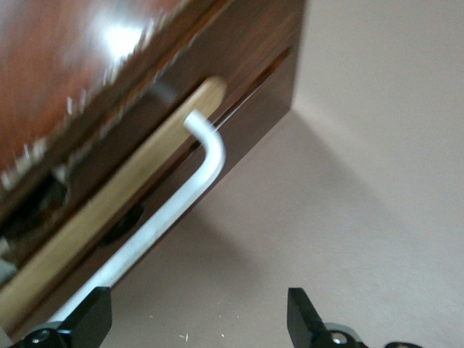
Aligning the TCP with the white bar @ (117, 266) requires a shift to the left.
